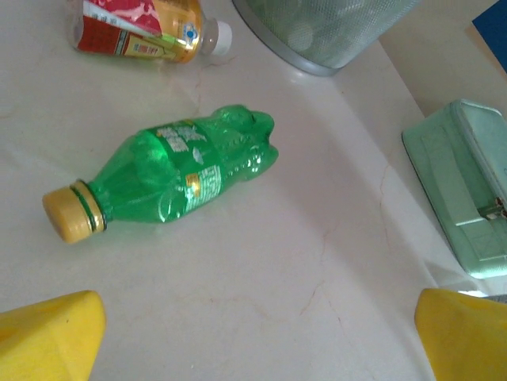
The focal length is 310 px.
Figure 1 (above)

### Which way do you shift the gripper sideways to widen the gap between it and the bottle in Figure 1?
right

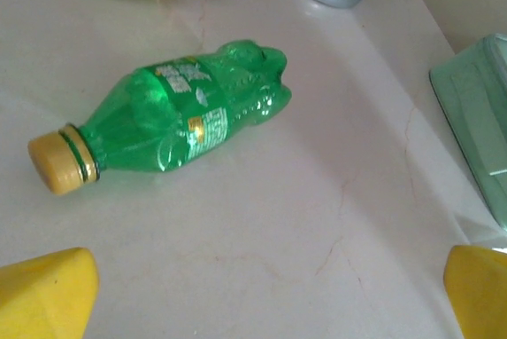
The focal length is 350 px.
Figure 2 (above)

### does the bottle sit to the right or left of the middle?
left

